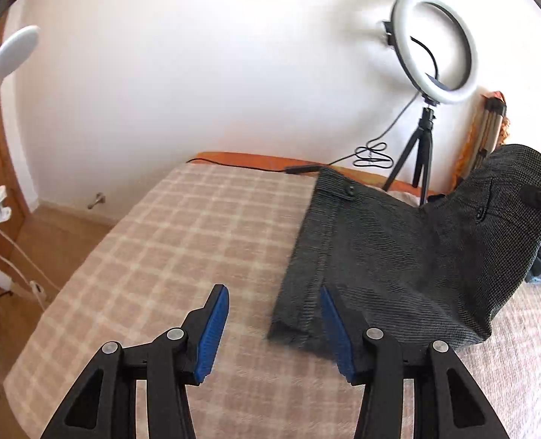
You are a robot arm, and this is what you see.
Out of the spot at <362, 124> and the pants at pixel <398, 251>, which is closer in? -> The pants at pixel <398, 251>.
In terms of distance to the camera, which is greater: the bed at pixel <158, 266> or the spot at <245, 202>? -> The spot at <245, 202>.
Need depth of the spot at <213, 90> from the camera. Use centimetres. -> About 45.7 cm.
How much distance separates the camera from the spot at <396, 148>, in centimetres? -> About 45.5 cm.
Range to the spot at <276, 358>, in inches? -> About 6.6 in.
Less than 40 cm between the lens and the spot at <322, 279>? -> Yes.
